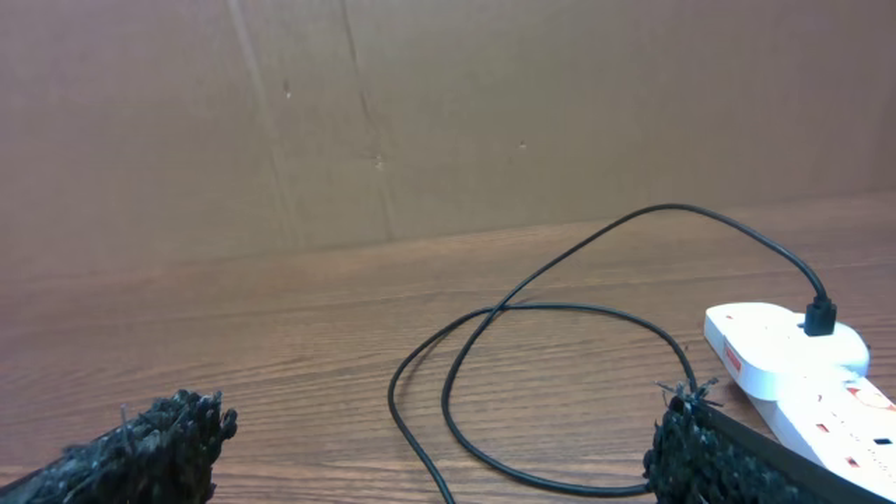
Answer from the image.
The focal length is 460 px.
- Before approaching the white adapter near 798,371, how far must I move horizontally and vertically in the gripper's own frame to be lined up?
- Move 0.205 meters right and 0.102 meters down.
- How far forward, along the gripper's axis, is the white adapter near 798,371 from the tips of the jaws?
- That'd be 0.138 meters.
